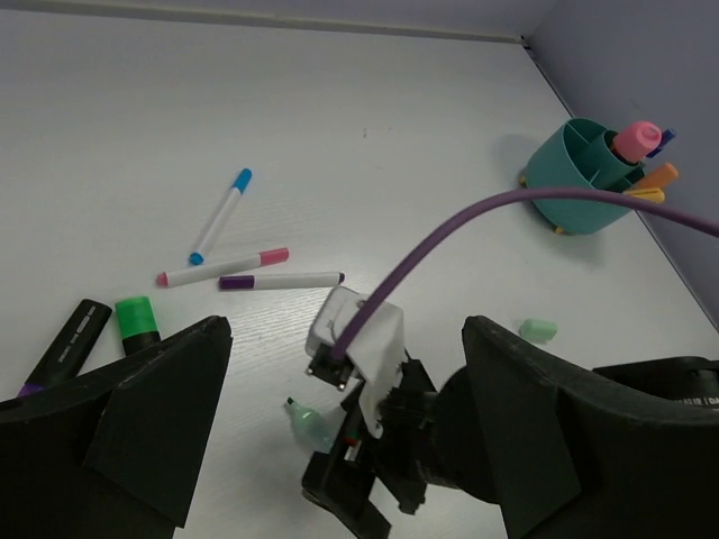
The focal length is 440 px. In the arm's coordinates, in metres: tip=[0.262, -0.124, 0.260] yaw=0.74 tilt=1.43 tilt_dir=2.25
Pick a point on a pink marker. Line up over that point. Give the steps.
Pink marker: pixel (221, 270)
Going straight down, the gripper lands at: (243, 444)
Offset right in the image ≈ -0.039 m
Offset up in the image ≈ 0.148 m
Image right, in the arm's axes = (cos(yaw), sin(yaw)) = (cos(0.74), sin(0.74)) = (0.738, 0.674)
Image up, in the arm's axes = (-sin(yaw), cos(yaw)) = (-0.674, 0.738)
Move = offset right * image right + offset up * image up = -0.039 * (0.738, 0.674) + 0.148 * (-0.674, 0.738) = (-0.129, 0.083) m
New position = tip + move = (0.262, -0.124) + (-0.129, 0.083) = (0.133, -0.041) m
Distance to move = sqrt((-0.129)^2 + 0.083^2) = 0.153 m
Lined up to begin with (within 0.02 m)? 0.153 >= 0.02, so no
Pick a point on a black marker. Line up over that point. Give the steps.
Black marker: pixel (67, 344)
Going straight down, the gripper lands at: (243, 444)
Offset right in the image ≈ -0.138 m
Offset up in the image ≈ 0.058 m
Image right, in the arm's axes = (cos(yaw), sin(yaw)) = (cos(0.74), sin(0.74)) = (0.738, 0.674)
Image up, in the arm's axes = (-sin(yaw), cos(yaw)) = (-0.674, 0.738)
Move = offset right * image right + offset up * image up = -0.138 * (0.738, 0.674) + 0.058 * (-0.674, 0.738) = (-0.141, -0.050) m
New position = tip + move = (0.262, -0.124) + (-0.141, -0.050) = (0.121, -0.174) m
Distance to move = sqrt((-0.141)^2 + (-0.050)^2) = 0.150 m
Lined up to begin with (within 0.02 m)? 0.150 >= 0.02, so no
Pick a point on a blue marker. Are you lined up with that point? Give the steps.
Blue marker: pixel (221, 216)
Going straight down, the gripper lands at: (243, 444)
Offset right in the image ≈ -0.048 m
Offset up in the image ≈ 0.204 m
Image right, in the arm's axes = (cos(yaw), sin(yaw)) = (cos(0.74), sin(0.74)) = (0.738, 0.674)
Image up, in the arm's axes = (-sin(yaw), cos(yaw)) = (-0.674, 0.738)
Move = offset right * image right + offset up * image up = -0.048 * (0.738, 0.674) + 0.204 * (-0.674, 0.738) = (-0.173, 0.118) m
New position = tip + move = (0.262, -0.124) + (-0.173, 0.118) = (0.089, -0.006) m
Distance to move = sqrt((-0.173)^2 + 0.118^2) = 0.209 m
Lined up (within 0.02 m)? 0.209 >= 0.02, so no
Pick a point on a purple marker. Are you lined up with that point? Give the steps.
Purple marker: pixel (281, 281)
Going straight down, the gripper lands at: (243, 444)
Offset right in the image ≈ 0.016 m
Offset up in the image ≈ 0.147 m
Image right, in the arm's axes = (cos(yaw), sin(yaw)) = (cos(0.74), sin(0.74)) = (0.738, 0.674)
Image up, in the arm's axes = (-sin(yaw), cos(yaw)) = (-0.674, 0.738)
Move = offset right * image right + offset up * image up = 0.016 * (0.738, 0.674) + 0.147 * (-0.674, 0.738) = (-0.087, 0.119) m
New position = tip + move = (0.262, -0.124) + (-0.087, 0.119) = (0.175, -0.005) m
Distance to move = sqrt((-0.087)^2 + 0.119^2) = 0.147 m
Lined up (within 0.02 m)? 0.147 >= 0.02, so no
